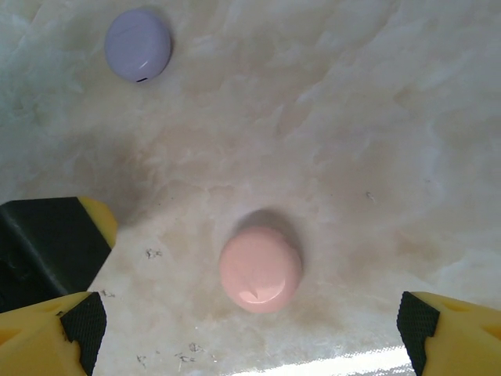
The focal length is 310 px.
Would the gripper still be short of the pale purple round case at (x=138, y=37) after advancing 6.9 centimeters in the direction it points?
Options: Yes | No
Yes
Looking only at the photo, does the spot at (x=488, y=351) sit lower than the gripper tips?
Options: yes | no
yes
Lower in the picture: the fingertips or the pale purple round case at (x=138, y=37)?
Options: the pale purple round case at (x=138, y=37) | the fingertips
the fingertips
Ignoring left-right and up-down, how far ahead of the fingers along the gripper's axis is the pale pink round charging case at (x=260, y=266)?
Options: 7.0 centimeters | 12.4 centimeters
7.0 centimeters
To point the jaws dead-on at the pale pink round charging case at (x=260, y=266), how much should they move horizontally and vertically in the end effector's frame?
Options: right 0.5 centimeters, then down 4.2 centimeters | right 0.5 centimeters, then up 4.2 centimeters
right 0.5 centimeters, then down 4.2 centimeters
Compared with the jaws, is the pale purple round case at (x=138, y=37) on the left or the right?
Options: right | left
left
